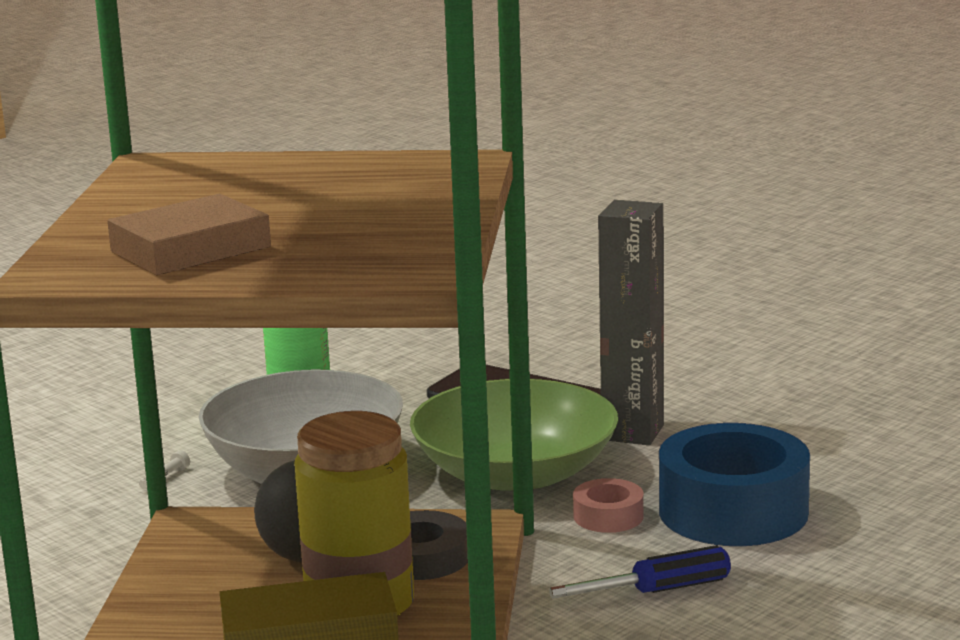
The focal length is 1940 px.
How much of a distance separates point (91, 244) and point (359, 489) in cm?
22.6

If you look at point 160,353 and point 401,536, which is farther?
point 160,353

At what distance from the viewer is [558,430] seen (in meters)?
1.549

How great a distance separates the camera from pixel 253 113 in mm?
2589

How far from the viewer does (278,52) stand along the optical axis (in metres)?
2.929

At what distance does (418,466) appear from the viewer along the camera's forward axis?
5.010ft

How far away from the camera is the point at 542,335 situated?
178.4cm

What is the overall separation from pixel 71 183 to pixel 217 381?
68.6 centimetres

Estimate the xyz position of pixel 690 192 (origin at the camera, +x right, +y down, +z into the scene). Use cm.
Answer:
(23.7, -14.4, 218.5)

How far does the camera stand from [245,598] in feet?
3.962

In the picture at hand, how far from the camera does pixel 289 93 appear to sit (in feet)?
8.810

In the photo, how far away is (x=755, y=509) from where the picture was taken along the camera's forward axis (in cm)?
137.2

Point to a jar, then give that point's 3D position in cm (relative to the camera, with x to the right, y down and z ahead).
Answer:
(355, 500), at (-7.8, 11.3, 121.8)

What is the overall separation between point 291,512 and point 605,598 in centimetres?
22.1

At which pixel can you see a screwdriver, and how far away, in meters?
[661, 573], 1.313 meters

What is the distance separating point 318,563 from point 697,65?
5.418ft

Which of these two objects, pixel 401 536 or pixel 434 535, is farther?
pixel 434 535

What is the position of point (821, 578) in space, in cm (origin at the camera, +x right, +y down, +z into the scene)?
(23.5, 17.8, 133.3)

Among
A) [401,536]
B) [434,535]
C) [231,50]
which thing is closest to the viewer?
[401,536]
